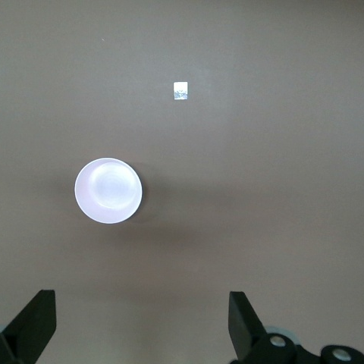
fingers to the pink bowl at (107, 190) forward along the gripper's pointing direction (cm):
41.0
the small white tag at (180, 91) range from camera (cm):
53.3
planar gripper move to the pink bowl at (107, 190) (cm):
left: 9.6, up: 1.6
